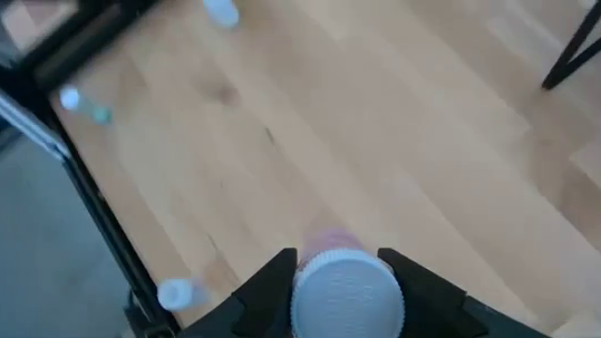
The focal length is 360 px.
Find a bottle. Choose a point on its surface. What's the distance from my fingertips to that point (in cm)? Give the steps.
Where the fingertips would meet: at (343, 259), depth ≈ 10.9 cm
Bottle: at (346, 309), depth ≈ 7.7 cm
Ahead = object depth - fingertip depth = 7.7 - 10.9 = -3.2 cm
Right of the fingertips ≈ -0.3 cm
Down from the fingertips ≈ 0.5 cm
Distance = √(ahead² + right² + down²) = √((-3.2)² + (-0.3)² + 0.5²) = 3.3 cm
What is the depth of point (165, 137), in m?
0.502
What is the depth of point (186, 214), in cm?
47.4
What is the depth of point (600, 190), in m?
0.371
